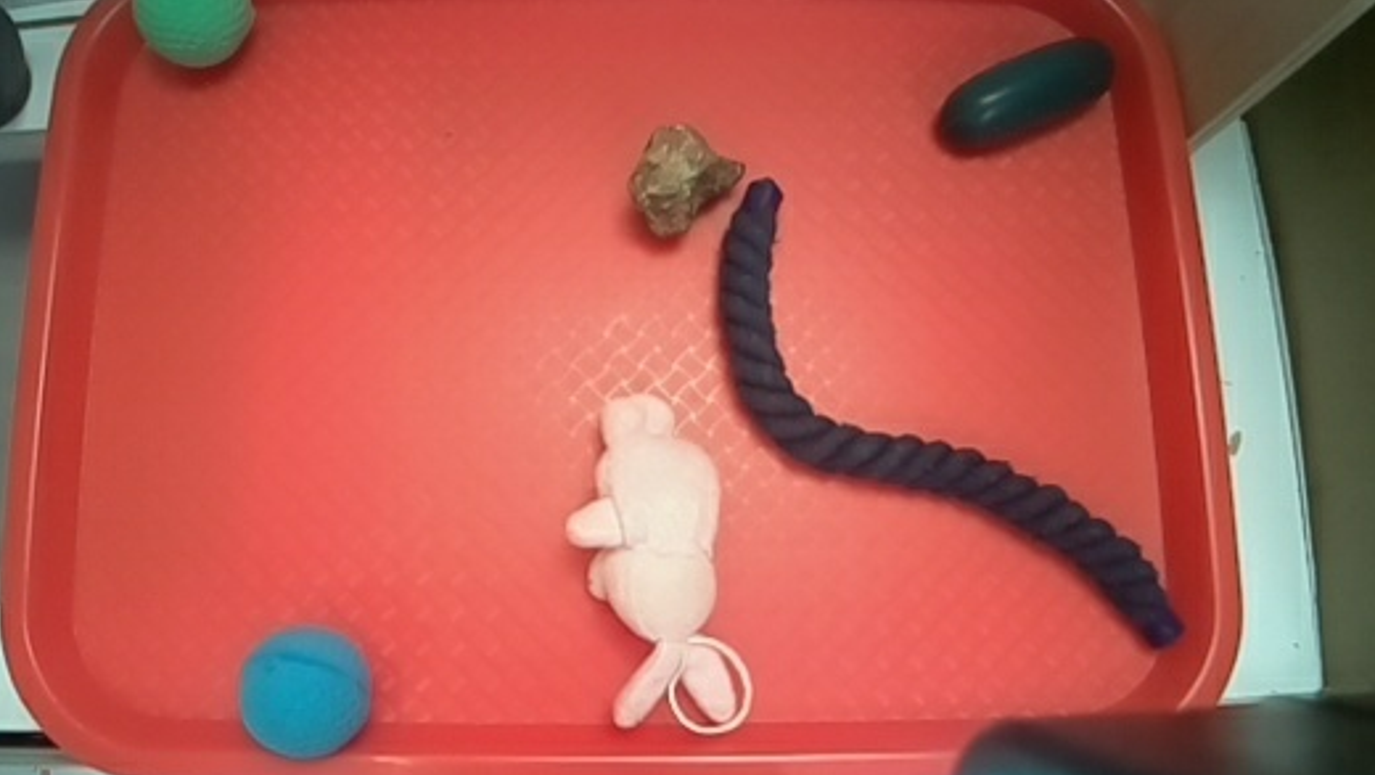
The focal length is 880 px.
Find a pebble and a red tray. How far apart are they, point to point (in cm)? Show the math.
Pebble: at (1027, 96), depth ~ 29.4 cm
Red tray: at (350, 252), depth ~ 30.8 cm
Gap in the image plane ~ 24.3 cm
Depth gap = 30.8 - 29.4 = 1.4 cm
Distance = sqrt(gap in the image plane**2 + depth gap**2) = sqrt(24.3**2 + 1.4**2) = 24.3 cm
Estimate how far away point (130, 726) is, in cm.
28.9
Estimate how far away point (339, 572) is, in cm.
29.7
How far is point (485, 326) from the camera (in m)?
0.305
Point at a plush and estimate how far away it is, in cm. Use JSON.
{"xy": [665, 532], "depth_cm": 26.3}
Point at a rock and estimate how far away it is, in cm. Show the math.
Location: (678, 175)
Edge pixels: (640, 215), (709, 145)
Size in the image = sqrt((709 - 640)**2 + (215 - 145)**2) = 98 px
Actual size ~ 3.1 cm
Depth = focal length * actual size / size in the image = 880 * 3.1 / 98 = 27.8 cm
